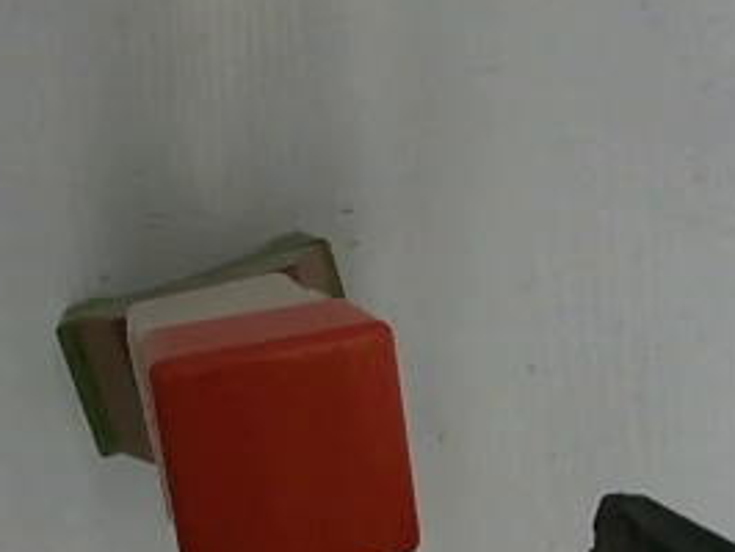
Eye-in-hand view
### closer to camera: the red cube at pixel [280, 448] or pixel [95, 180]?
red cube at pixel [280, 448]

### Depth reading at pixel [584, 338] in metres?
0.27

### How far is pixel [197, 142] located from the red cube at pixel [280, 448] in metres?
0.13

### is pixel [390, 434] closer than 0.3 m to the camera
Yes.

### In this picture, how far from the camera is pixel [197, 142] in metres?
0.25

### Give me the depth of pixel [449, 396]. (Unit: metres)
0.27

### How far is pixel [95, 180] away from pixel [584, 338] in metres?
0.12

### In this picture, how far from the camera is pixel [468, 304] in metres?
0.27

